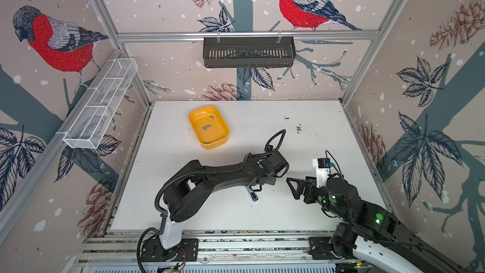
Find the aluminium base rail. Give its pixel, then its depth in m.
(258, 255), 0.738 m
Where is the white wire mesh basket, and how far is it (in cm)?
(100, 99), 81.3 cm
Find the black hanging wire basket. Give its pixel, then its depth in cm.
(228, 52), 108.0 cm
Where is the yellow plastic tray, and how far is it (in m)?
(211, 130), 1.102 m
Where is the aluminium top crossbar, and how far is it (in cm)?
(119, 34), 93.8 cm
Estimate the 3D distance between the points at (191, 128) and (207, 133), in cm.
9.0
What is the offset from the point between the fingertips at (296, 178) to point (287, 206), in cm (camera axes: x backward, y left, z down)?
-10.7, 0.6, 14.5
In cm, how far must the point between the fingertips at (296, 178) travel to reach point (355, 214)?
23.2
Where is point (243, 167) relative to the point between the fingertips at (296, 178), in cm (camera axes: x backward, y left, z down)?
14.4, 19.5, -7.4
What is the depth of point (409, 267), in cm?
54.7
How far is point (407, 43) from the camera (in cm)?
76.9
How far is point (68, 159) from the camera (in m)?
0.708
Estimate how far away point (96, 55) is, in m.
0.847
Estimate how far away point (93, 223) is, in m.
0.811
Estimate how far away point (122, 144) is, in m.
1.022
